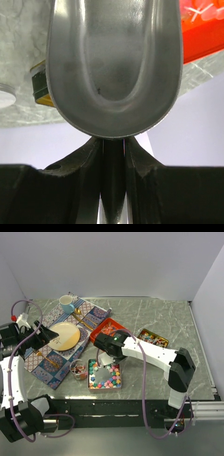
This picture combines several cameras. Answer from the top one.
Find the depth of the silver scoop at (115, 65). [inches] No need to be exact. Format: JSON Answer: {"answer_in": 5}
Find the depth of the spot at (47, 106). [inches] No need to be exact. Format: JSON Answer: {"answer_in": 18}
Find the depth of the spot at (191, 129). [inches] No need to be exact. Format: JSON Answer: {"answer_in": 26}
Find the depth of the spot at (79, 45). [inches] No need to be exact. Format: JSON Answer: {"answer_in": 5}
Find the depth of the spot at (186, 51). [inches] No need to be exact. Format: JSON Answer: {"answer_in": 11}
Find the depth of the spot at (72, 106). [inches] No need to be exact. Format: JSON Answer: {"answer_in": 5}
